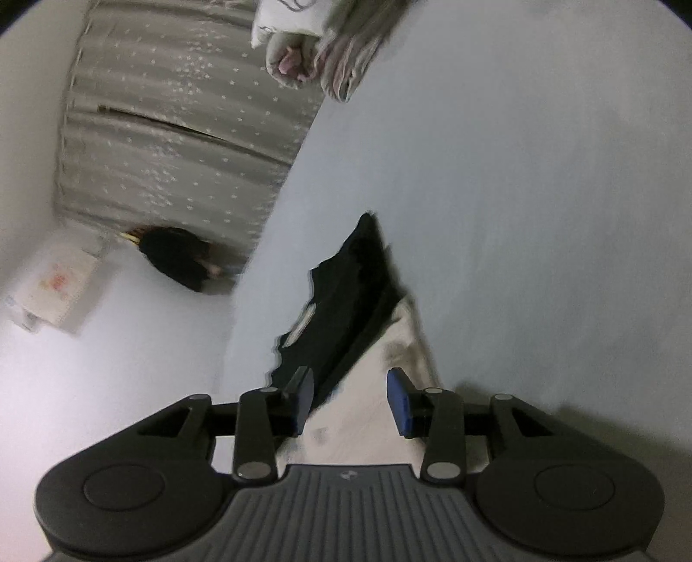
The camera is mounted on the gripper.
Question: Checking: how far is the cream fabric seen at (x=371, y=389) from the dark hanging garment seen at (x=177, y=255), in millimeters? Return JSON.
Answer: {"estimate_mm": 2773}

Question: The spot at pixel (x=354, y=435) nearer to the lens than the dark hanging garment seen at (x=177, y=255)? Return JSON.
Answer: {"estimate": true}

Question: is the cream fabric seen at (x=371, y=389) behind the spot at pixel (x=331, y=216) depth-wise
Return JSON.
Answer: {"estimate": false}

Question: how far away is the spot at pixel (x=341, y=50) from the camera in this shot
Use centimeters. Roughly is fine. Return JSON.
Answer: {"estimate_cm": 65}

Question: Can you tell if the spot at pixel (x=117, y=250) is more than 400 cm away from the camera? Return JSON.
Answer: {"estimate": false}

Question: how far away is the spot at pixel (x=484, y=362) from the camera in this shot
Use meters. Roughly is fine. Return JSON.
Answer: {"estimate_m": 0.16}

